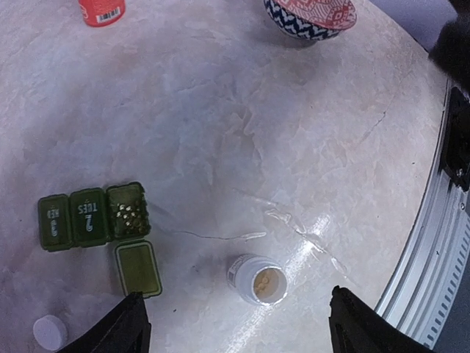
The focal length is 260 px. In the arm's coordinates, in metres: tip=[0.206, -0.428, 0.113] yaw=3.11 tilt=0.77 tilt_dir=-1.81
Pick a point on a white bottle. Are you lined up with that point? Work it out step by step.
White bottle: pixel (258, 279)
Spot straight below the gripper: (213, 280)
Error right in the picture ~ 0.025 m
Error up in the picture ~ 0.005 m
Picture right, in the arm's axes = (cos(yaw), sin(yaw)) = (cos(3.11), sin(3.11)) = (-1.000, 0.032)
Picture up, in the arm's axes = (-sin(yaw), cos(yaw)) = (-0.032, -1.000)
Move = error right * picture right + error up * picture up = 0.025 * (-1.000, 0.032) + 0.005 * (-0.032, -1.000) = (-0.025, -0.004) m
New position = tip + move = (0.206, -0.428) + (-0.025, -0.004) = (0.181, -0.432) m
Length of the move = sqrt((-0.025)**2 + (-0.004)**2) = 0.025 m
Lined up (within 0.02 m)? 0.025 >= 0.02, so no
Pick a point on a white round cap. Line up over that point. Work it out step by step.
White round cap: pixel (49, 330)
Spot straight below the gripper: (213, 280)
Error right in the picture ~ -0.141 m
Error up in the picture ~ -0.054 m
Picture right, in the arm's axes = (cos(yaw), sin(yaw)) = (cos(3.11), sin(3.11)) = (-1.000, 0.032)
Picture up, in the arm's axes = (-sin(yaw), cos(yaw)) = (-0.032, -1.000)
Move = error right * picture right + error up * picture up = -0.141 * (-1.000, 0.032) + (-0.054) * (-0.032, -1.000) = (0.143, 0.049) m
New position = tip + move = (0.206, -0.428) + (0.143, 0.049) = (0.349, -0.379) m
Length of the move = sqrt(0.143**2 + 0.049**2) = 0.151 m
Lined up to begin with (within 0.02 m)? 0.151 >= 0.02, so no
